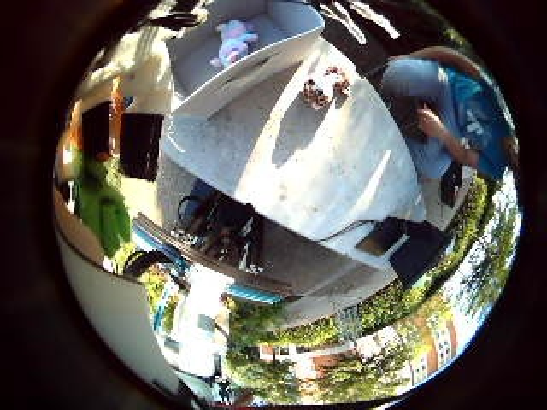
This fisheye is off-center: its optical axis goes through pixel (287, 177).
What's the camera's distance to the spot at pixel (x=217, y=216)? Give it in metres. about 0.554 m
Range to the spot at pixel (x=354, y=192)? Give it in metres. about 0.455 m
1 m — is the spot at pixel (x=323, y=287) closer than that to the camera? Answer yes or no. no
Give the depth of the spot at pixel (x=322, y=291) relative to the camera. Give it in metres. about 1.930 m
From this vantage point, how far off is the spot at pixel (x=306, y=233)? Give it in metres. about 0.528 m
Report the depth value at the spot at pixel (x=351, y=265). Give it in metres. about 1.632 m
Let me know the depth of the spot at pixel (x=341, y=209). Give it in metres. about 0.484 m
